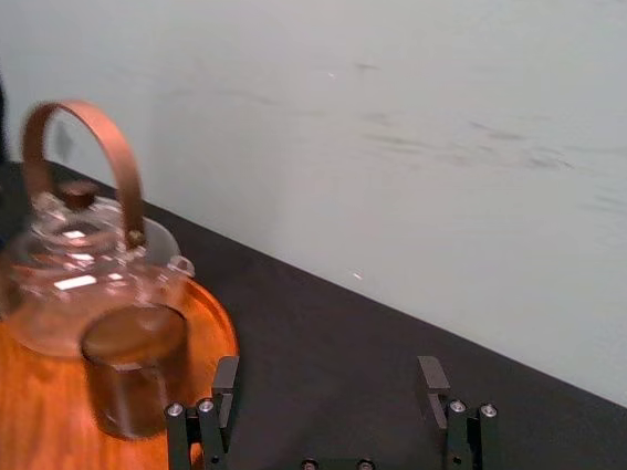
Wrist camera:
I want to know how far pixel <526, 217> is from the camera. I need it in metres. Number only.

0.345

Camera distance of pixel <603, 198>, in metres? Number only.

0.309

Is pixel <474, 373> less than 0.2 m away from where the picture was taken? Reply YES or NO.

NO

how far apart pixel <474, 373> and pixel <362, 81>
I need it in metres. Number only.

0.272

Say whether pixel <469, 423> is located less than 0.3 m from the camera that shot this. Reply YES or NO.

YES

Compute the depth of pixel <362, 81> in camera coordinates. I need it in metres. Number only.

0.397

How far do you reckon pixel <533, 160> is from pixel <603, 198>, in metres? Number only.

0.054

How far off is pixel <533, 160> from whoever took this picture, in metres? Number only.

0.330

